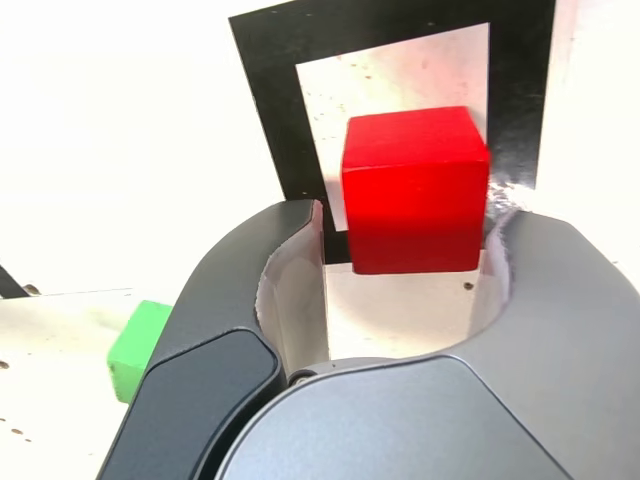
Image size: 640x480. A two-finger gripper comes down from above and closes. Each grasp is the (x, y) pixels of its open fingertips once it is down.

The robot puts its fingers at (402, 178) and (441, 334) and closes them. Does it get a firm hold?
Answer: No

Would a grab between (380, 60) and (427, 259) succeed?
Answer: Yes

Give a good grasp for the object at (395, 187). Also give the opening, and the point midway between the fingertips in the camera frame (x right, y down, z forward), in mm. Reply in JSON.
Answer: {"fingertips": [[320, 181], [500, 169]], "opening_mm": 63, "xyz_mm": [32, -23, 138]}

